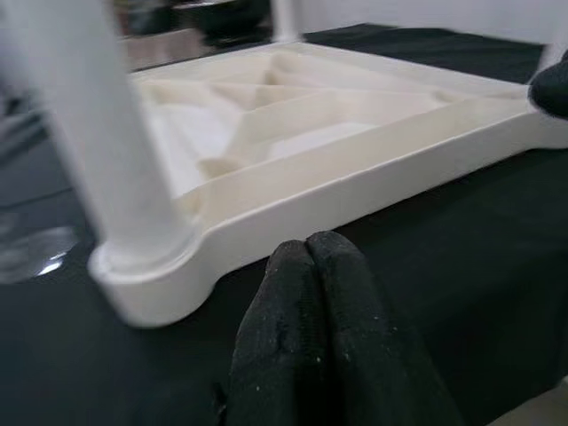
the depth at the point at column 318, row 201? Round it. 22 centimeters
Depth to the point at column 499, row 174, please. Round it. 27 centimeters
Estimate depth: the point at column 244, row 280. Round it. 22 centimeters
I need the actual distance from the point at column 434, row 297 to the point at column 318, row 201, not the on-screen one. Round it. 9 centimeters
Can you tell how far the point at column 320, row 331 is from the camera? Round it. 6 centimeters
So how far away from us is the point at column 334, row 208 in this picture? Round it. 23 centimeters
